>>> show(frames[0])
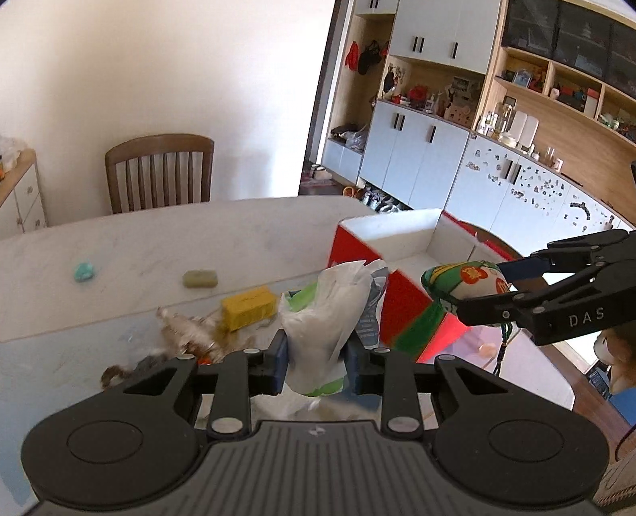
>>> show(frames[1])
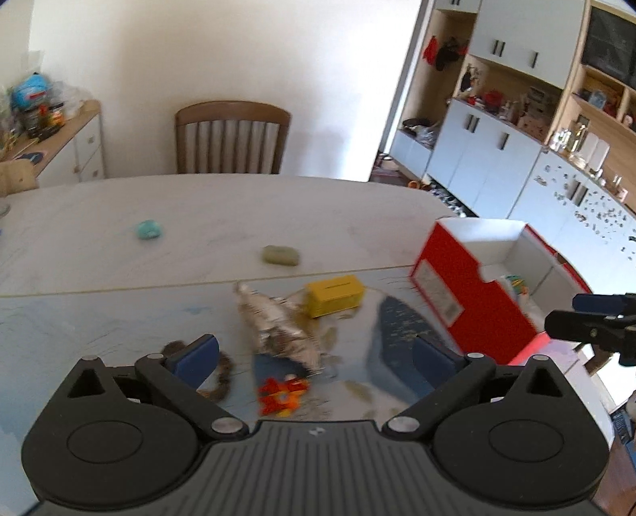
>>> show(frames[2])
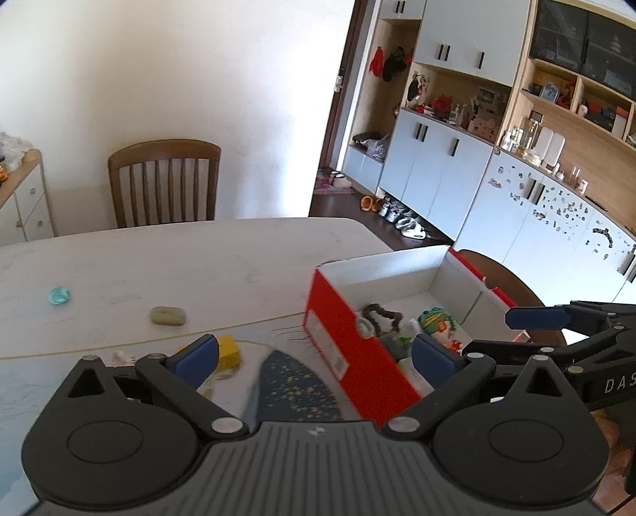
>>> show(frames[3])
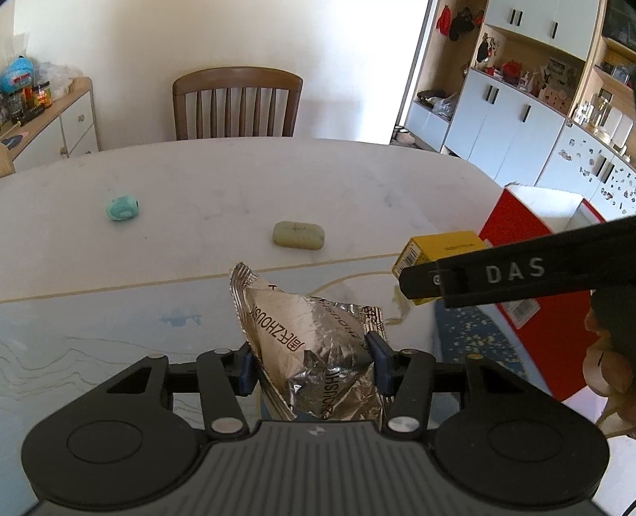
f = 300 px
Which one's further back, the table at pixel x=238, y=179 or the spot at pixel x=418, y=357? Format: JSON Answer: {"answer": "table at pixel x=238, y=179"}
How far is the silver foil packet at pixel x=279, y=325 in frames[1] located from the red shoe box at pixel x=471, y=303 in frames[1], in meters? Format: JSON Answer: {"answer_m": 0.24}
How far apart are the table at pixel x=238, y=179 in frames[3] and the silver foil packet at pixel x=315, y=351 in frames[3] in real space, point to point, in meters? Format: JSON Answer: {"answer_m": 0.31}
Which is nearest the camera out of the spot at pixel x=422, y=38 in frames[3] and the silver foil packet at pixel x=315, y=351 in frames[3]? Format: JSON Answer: {"answer": "silver foil packet at pixel x=315, y=351 in frames[3]"}
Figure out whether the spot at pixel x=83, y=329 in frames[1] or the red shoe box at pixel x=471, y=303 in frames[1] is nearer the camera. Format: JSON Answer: {"answer": "spot at pixel x=83, y=329 in frames[1]"}
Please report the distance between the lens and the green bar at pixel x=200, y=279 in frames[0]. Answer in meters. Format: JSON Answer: {"answer_m": 0.42}
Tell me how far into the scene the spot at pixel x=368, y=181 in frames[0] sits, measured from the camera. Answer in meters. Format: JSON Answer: {"answer_m": 2.80}
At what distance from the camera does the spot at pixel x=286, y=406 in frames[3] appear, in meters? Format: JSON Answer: {"answer_m": 0.11}
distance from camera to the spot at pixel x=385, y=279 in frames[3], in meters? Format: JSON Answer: {"answer_m": 0.29}
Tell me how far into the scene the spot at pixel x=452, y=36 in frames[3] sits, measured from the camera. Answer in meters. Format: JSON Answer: {"answer_m": 2.17}
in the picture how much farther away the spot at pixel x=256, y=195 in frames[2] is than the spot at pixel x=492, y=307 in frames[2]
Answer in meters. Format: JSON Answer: {"answer_m": 0.96}
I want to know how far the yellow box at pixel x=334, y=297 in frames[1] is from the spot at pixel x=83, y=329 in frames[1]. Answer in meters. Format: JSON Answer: {"answer_m": 0.30}
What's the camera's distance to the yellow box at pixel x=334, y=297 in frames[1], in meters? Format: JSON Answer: {"answer_m": 0.34}
